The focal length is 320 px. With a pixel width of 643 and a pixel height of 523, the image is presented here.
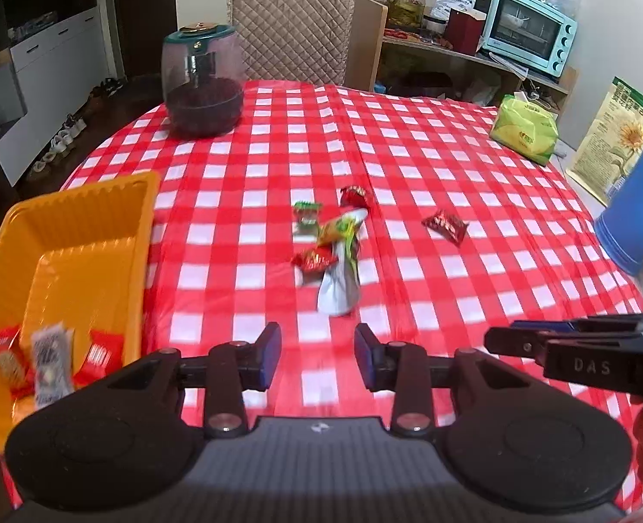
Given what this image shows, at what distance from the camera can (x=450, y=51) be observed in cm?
84.4

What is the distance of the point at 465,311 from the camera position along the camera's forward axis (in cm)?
30.1

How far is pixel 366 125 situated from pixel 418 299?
0.334 m

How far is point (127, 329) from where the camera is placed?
0.621 ft

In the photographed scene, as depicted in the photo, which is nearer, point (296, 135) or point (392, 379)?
point (392, 379)

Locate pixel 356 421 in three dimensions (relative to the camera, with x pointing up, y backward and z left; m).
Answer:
(-0.034, -0.062, -0.007)

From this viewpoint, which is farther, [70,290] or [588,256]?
[588,256]

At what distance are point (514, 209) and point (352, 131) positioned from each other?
279mm

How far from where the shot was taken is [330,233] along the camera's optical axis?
0.316 m

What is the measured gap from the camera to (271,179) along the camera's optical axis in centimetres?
39.6

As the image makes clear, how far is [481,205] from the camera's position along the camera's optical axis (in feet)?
1.338

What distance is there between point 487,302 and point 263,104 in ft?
1.604

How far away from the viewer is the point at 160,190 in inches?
14.40

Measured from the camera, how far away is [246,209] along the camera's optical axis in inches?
14.15

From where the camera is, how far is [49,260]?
0.285 metres

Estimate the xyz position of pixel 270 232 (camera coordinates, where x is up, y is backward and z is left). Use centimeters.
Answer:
(3.1, -34.1, 5.5)

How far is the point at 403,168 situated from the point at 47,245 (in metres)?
0.492

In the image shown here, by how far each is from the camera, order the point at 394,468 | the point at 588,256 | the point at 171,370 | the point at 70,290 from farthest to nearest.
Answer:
the point at 588,256, the point at 70,290, the point at 171,370, the point at 394,468

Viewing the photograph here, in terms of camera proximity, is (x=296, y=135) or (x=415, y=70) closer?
(x=296, y=135)

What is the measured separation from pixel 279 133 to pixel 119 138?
0.932 feet

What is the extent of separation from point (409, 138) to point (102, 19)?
3.124 meters

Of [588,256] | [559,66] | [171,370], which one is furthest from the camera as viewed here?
[559,66]

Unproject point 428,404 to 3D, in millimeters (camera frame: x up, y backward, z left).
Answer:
(-33, -67, -25)
